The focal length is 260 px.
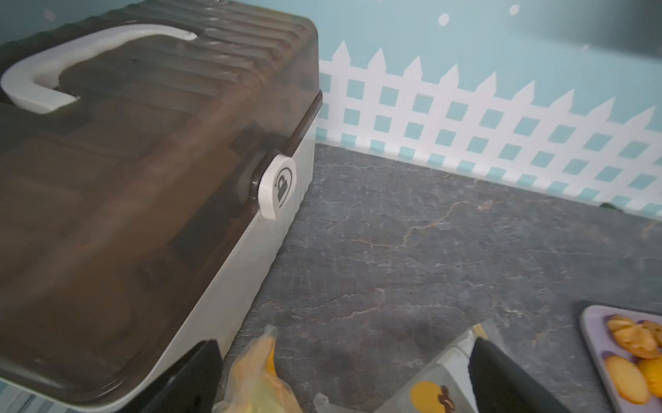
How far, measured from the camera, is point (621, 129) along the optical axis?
1.336 ft

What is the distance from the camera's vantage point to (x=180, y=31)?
21.1 cm

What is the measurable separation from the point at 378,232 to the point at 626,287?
0.358 m

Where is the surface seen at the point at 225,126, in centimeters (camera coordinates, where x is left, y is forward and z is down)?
(6.3, 16.4, -4.6)

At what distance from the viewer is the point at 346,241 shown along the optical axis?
14.43 inches

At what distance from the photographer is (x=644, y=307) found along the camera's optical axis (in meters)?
0.337

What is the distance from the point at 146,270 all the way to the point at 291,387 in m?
0.193

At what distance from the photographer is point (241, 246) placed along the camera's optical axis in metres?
0.199

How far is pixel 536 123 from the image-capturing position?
429mm

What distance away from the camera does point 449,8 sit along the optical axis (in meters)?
0.358

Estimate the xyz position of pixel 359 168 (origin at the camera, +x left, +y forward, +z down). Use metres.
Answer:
(-0.052, 0.464, -0.062)

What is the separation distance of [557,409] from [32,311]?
163 mm

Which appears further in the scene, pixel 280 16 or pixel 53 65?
pixel 280 16

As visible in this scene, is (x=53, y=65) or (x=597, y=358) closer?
(x=53, y=65)

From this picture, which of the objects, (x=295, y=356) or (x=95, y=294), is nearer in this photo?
(x=95, y=294)

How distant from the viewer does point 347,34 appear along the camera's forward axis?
0.404 meters

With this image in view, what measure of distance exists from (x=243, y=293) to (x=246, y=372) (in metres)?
0.060

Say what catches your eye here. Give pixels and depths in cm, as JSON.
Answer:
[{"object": "bags", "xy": [255, 396], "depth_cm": 20.1}]
